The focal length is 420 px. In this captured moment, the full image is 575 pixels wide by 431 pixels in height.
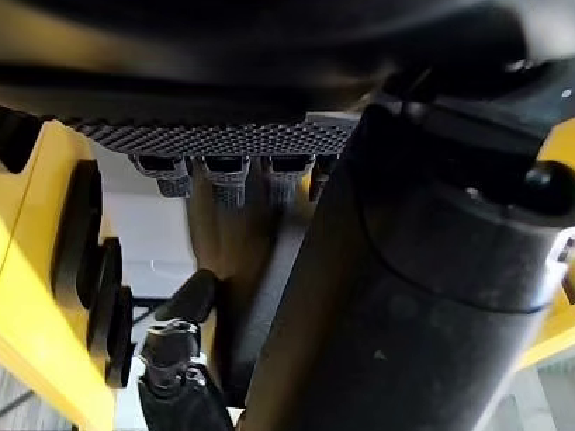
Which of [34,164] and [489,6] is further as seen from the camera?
[34,164]

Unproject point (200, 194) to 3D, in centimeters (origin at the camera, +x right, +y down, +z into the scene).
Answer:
(-4.1, -0.9, 19.5)

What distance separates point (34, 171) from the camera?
581 millimetres

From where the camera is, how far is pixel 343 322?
0.215ft

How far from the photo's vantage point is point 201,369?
0.646 feet

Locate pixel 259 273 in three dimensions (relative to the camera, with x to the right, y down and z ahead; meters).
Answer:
(-0.013, 0.027, 0.193)

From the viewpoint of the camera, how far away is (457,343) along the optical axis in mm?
63

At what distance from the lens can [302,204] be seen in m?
0.171

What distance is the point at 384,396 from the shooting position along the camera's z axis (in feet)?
0.226

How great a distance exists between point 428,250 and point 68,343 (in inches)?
32.61

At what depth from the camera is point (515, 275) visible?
5.9 centimetres

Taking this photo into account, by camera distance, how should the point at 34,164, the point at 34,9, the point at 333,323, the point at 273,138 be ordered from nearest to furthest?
the point at 34,9, the point at 333,323, the point at 273,138, the point at 34,164

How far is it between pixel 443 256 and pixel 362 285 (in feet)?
0.040

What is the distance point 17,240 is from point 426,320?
2.007 ft

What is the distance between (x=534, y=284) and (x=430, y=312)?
0.014 meters

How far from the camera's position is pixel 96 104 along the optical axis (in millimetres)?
61

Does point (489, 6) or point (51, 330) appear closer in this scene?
point (489, 6)

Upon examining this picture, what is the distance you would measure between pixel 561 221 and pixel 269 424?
6.1cm

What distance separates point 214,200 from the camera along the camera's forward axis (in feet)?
0.583

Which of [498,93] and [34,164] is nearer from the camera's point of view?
[498,93]

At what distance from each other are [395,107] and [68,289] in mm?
780

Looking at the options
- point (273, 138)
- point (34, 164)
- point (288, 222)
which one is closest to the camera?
point (273, 138)

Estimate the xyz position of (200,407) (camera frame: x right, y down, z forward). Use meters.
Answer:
(-0.042, 0.092, 0.198)
